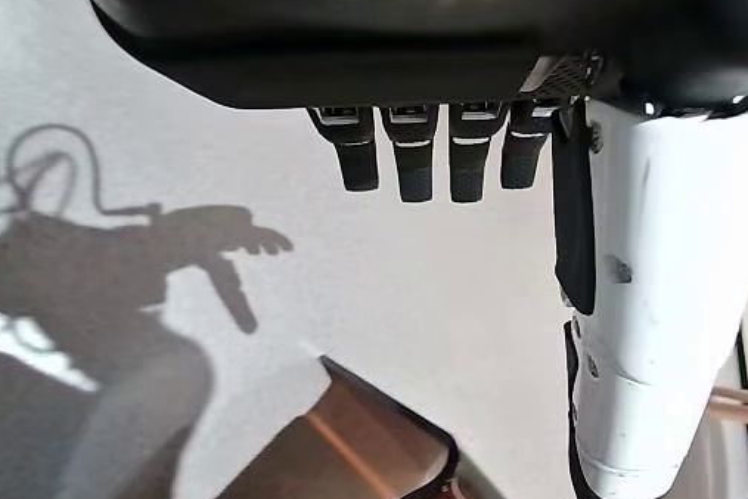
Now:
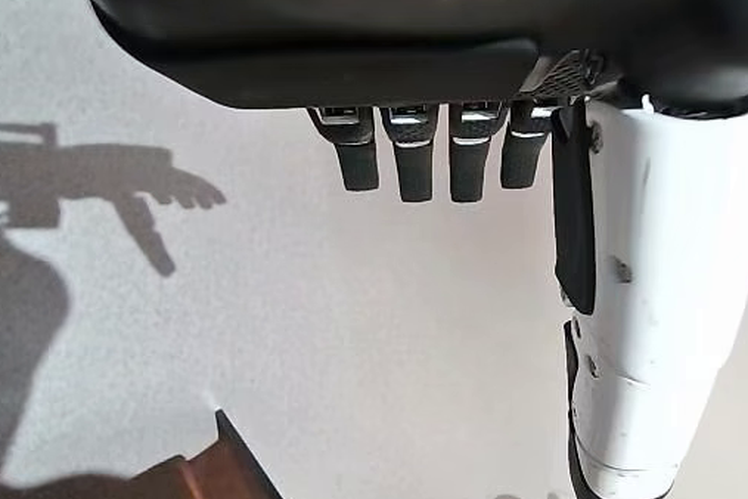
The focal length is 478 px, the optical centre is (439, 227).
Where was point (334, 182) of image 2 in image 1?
hidden
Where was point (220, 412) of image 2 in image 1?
[324, 357]
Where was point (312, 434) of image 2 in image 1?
[420, 357]
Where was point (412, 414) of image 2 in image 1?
[511, 313]
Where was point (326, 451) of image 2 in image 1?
[440, 368]
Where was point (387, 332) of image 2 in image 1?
[458, 242]
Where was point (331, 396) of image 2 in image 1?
[425, 316]
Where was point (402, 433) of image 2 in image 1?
[508, 334]
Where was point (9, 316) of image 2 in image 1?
[89, 319]
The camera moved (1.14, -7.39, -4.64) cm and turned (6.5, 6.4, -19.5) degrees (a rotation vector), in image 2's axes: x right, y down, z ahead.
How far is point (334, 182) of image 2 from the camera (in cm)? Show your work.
Same point in image 1: hidden, so can't triangulate
Estimated depth ~ 73.5 cm
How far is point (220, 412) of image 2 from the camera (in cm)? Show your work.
Same point in image 1: (324, 357)
Lens distortion: small
With the camera's turn undone = (324, 357) rotated by (-6.5, -6.4, 19.5) degrees = (212, 363)
Disparity in y = 363 - 412 = -49 px
Pixels from centre = 363 - 227 = 136 px
Depth = (focal length * move down - pixels from centre * move ahead) / disparity = (478 * (-7.39) - 136 * (-4.64)) / (-49) = (-3532.42 - (-631.04)) / (-49) = -2901.38 / (-49) = 59.2 cm
